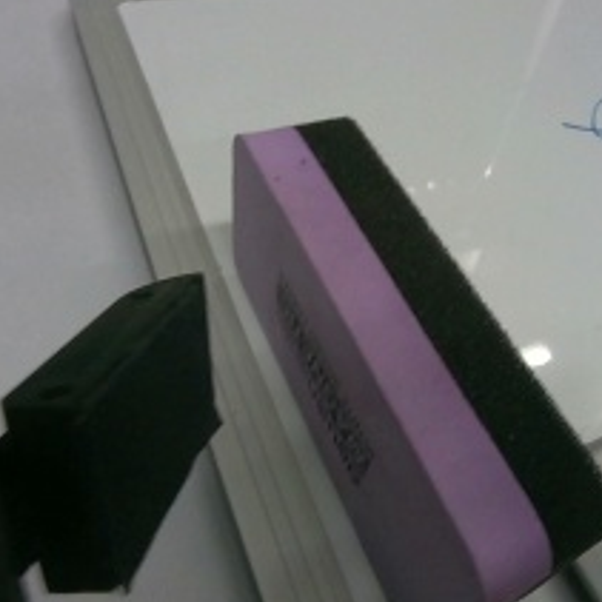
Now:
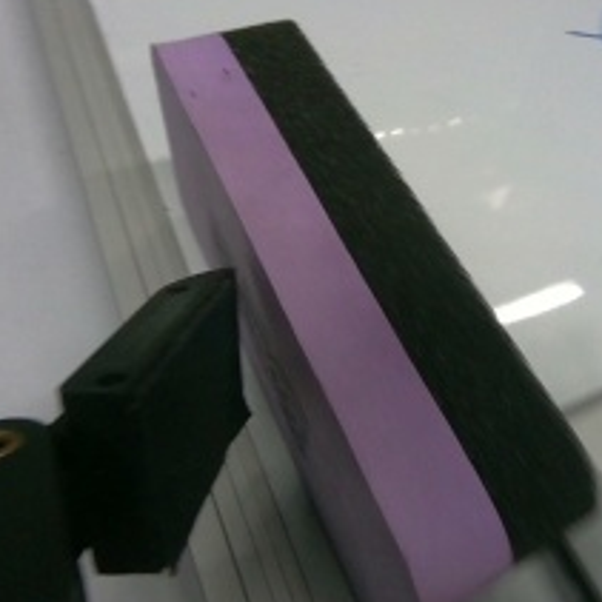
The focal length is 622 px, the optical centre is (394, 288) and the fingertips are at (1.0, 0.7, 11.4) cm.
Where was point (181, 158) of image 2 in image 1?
[245, 227]
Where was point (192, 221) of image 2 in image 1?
[245, 279]
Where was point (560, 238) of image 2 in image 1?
[557, 306]
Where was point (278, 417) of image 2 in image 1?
[325, 453]
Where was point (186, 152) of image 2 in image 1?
[259, 224]
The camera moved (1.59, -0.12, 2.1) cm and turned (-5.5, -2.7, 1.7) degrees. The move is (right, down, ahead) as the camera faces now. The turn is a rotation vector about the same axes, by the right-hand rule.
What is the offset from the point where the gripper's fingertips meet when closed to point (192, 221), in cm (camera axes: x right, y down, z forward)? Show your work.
Match in image 1: (245, 279)
Lens distortion: small
Corrected for the turn = (245, 279) rotated by (5.5, 2.7, -1.7) degrees = (274, 223)
Disparity in x = 274 - 192 = 82 px
Pixels from centre = 274 - 394 = -120 px
Depth = (focal length * move right - pixels from centre * move ahead) / disparity = (622 * 1.59 - (-120) * 2.1) / 82 = (988.98 - (-252)) / 82 = 1240.98 / 82 = 15.1 cm
Right of the camera = (x - centre x) * depth / focal length = (192 - 394) * 15.1 / 622 = -4.9 cm
Down from the camera = (y - centre y) * depth / focal length = (221 - 288) * 15.1 / 622 = -1.6 cm
From the fingertips = (right, down, depth) - fingertips = (-4.9, -1.6, 15.1) - (1.0, 0.7, 11.4) = (-5.9, -2.3, 3.7) cm
Between the fingers? no
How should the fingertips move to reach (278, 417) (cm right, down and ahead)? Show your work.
Match in image 1: (325, 453)
Lens distortion: small
Corrected for the turn = (325, 453) rotated by (5.5, 2.7, -1.7) degrees = (360, 391)
Disparity in x = 360 - 278 = 82 px
Pixels from centre = 360 - 394 = -34 px
Depth = (focal length * move right - pixels from centre * move ahead) / disparity = (622 * 1.59 - (-34) * 2.1) / 82 = (988.98 - (-71.4)) / 82 = 1060.38 / 82 = 12.9 cm
Right of the camera = (x - centre x) * depth / focal length = (278 - 394) * 12.9 / 622 = -2.4 cm
Down from the camera = (y - centre y) * depth / focal length = (417 - 288) * 12.9 / 622 = 2.7 cm
From the fingertips = (right, down, depth) - fingertips = (-2.4, 2.7, 12.9) - (1.0, 0.7, 11.4) = (-3.4, 2.0, 1.5) cm
Between the fingers? no
